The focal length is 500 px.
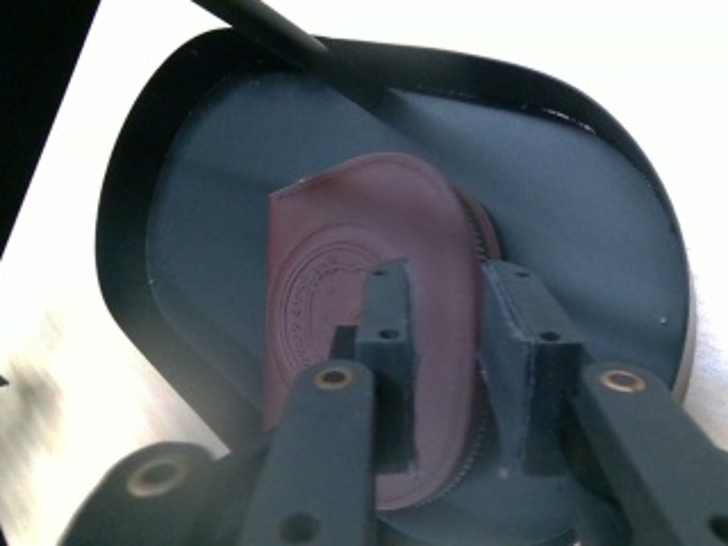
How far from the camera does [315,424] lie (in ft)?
0.207

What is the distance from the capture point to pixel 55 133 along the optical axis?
0.431 m

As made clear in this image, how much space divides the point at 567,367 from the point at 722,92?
0.107 metres

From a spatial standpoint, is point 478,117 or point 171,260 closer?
point 478,117

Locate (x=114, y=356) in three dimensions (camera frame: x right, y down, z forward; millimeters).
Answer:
(-144, 48, 298)

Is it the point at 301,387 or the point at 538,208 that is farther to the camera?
the point at 538,208

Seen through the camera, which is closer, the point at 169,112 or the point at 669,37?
the point at 669,37

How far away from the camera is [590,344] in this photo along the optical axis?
0.135m

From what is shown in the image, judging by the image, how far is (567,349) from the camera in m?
0.072

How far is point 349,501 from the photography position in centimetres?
5.0

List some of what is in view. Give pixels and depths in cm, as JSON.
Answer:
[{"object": "tray floor", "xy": [606, 228], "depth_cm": 13.7}, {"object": "pouch", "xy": [344, 240], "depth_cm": 15.8}]

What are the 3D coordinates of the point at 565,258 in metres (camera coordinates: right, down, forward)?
(0.060, -0.004, 0.143)

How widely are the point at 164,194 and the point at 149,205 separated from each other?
13 millimetres

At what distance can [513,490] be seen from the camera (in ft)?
0.466

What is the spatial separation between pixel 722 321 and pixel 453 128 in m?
0.105

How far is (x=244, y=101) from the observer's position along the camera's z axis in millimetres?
266

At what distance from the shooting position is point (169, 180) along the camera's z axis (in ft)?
0.980

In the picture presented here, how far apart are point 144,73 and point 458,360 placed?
1.095 ft
